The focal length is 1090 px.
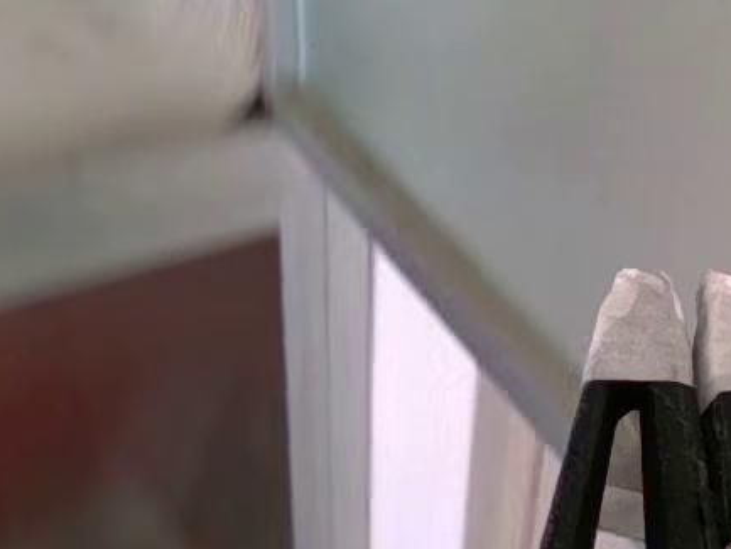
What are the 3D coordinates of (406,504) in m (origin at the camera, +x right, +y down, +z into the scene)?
(0.037, 0.200, 0.949)

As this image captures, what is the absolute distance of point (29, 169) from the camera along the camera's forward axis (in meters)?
0.709

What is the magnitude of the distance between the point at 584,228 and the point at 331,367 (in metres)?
0.445

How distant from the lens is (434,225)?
61.0cm

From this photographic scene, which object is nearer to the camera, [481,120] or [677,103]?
[677,103]

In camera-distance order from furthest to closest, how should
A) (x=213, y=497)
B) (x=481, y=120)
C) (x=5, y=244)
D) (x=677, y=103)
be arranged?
(x=213, y=497) > (x=5, y=244) > (x=481, y=120) > (x=677, y=103)

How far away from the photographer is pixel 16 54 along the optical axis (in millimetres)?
706

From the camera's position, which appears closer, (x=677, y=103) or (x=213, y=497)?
(x=677, y=103)

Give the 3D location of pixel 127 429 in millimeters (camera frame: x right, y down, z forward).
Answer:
(-166, 114, 829)

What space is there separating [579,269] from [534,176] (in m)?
0.051

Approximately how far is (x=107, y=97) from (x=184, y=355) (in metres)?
0.192

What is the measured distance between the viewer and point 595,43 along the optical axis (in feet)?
1.474

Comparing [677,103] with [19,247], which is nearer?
[677,103]

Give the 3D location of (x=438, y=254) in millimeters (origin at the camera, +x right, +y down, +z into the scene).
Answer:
(40, -10, 589)

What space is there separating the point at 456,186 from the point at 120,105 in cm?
26.1

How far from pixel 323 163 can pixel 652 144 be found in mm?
304

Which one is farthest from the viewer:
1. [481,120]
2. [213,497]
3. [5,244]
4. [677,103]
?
[213,497]

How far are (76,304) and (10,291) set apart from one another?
0.043m

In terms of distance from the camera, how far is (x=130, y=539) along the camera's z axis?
0.882 metres

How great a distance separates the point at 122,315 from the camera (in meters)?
0.780

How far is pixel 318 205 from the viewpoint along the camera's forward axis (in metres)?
0.817

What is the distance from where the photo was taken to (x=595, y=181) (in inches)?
18.48

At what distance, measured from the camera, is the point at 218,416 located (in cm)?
87.2
